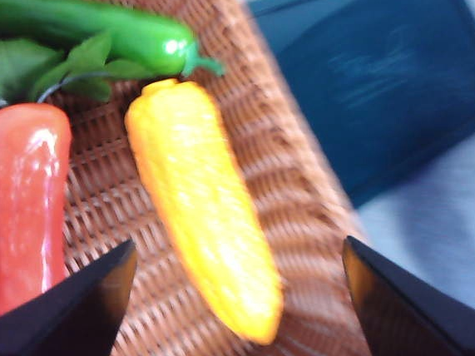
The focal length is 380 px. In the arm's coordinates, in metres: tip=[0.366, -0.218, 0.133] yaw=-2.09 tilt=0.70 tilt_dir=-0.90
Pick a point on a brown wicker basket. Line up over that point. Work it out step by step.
Brown wicker basket: at (293, 183)
Spot straight below the gripper: (206, 254)
Error right in the image ~ 0.045 m
Error up in the image ~ 0.036 m
Image right, in the arm's axes = (cos(yaw), sin(yaw)) = (cos(-2.09), sin(-2.09)) = (-0.496, -0.868)
Image up, in the arm's axes = (-sin(yaw), cos(yaw)) = (0.868, -0.496)
Move = error right * image right + error up * image up = 0.045 * (-0.496, -0.868) + 0.036 * (0.868, -0.496) = (0.009, -0.057) m
New position = tip + move = (0.366, -0.218) + (0.009, -0.057) = (0.375, -0.275) m
Distance to move = sqrt(0.009**2 + (-0.057)**2) = 0.058 m
Lined up to begin with (within 0.02 m)? 0.058 >= 0.02, so no
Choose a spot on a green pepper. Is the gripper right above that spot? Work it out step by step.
Green pepper: at (94, 27)
Spot straight below the gripper: (206, 254)
Error right in the image ~ -0.059 m
Error up in the image ~ 0.111 m
Image right, in the arm's axes = (cos(yaw), sin(yaw)) = (cos(-2.09), sin(-2.09)) = (-0.496, -0.868)
Image up, in the arm's axes = (-sin(yaw), cos(yaw)) = (0.868, -0.496)
Move = error right * image right + error up * image up = -0.059 * (-0.496, -0.868) + 0.111 * (0.868, -0.496) = (0.126, -0.004) m
New position = tip + move = (0.366, -0.218) + (0.126, -0.004) = (0.492, -0.222) m
Distance to move = sqrt(0.126**2 + (-0.004)**2) = 0.126 m
Lined up (within 0.02 m)? 0.126 >= 0.02, so no
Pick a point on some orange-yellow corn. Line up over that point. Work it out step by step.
Orange-yellow corn: at (205, 216)
Spot straight below the gripper: (206, 254)
Error right in the image ~ 0.000 m
Error up in the image ~ 0.017 m
Image right, in the arm's axes = (cos(yaw), sin(yaw)) = (cos(-2.09), sin(-2.09)) = (-0.496, -0.868)
Image up, in the arm's axes = (-sin(yaw), cos(yaw)) = (0.868, -0.496)
Move = error right * image right + error up * image up = 0.000 * (-0.496, -0.868) + 0.017 * (0.868, -0.496) = (0.015, -0.008) m
New position = tip + move = (0.366, -0.218) + (0.015, -0.008) = (0.381, -0.226) m
Distance to move = sqrt(0.015**2 + (-0.008)**2) = 0.017 m
Lined up to begin with (within 0.02 m)? 0.017 < 0.02, so yes
